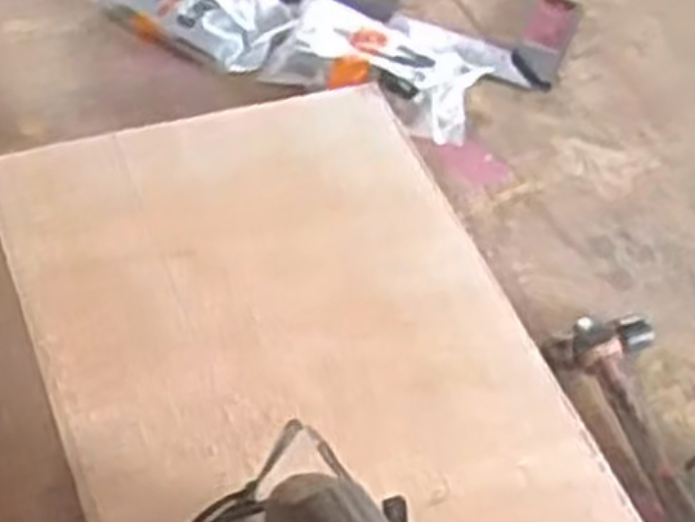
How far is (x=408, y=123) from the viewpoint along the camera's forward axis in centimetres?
94.2

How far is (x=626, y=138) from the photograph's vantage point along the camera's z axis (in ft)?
3.270

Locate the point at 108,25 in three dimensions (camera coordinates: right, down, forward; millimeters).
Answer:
(-205, -202, 985)

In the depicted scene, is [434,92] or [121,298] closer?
[121,298]

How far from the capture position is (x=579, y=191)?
3.084 feet

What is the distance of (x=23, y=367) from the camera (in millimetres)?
707

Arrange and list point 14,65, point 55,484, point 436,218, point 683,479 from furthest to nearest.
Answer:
point 14,65
point 436,218
point 683,479
point 55,484

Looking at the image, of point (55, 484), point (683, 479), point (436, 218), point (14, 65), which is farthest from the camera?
point (14, 65)

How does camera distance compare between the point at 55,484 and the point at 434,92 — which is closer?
the point at 55,484

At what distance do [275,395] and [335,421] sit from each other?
42mm

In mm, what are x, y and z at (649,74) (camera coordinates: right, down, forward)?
(260, -161, 1055)

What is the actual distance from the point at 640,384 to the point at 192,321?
307mm

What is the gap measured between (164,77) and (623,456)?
0.468 meters

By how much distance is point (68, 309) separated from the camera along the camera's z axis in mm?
743

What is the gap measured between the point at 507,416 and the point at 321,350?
0.403ft

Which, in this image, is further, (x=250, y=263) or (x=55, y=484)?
(x=250, y=263)

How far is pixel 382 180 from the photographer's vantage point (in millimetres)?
850

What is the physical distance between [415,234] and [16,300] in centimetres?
27.9

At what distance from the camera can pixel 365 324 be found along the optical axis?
0.760 m

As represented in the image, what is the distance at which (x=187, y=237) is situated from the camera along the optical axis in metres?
0.796

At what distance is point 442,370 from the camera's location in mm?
750

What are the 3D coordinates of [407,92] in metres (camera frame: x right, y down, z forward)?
(0.046, -0.134, 0.947)

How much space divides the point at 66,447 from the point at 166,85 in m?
0.374
